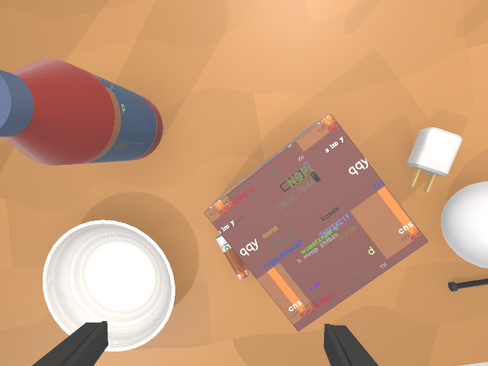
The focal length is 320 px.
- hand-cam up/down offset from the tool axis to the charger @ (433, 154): up by 5.6 centimeters
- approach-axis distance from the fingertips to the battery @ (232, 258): 17.5 centimeters
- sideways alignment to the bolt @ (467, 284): right by 20.2 centimeters
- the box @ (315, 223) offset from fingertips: right by 5.5 centimeters; up by 1.2 centimeters; forward by 10.8 centimeters
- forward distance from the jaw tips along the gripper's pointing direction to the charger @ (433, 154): 15.3 centimeters
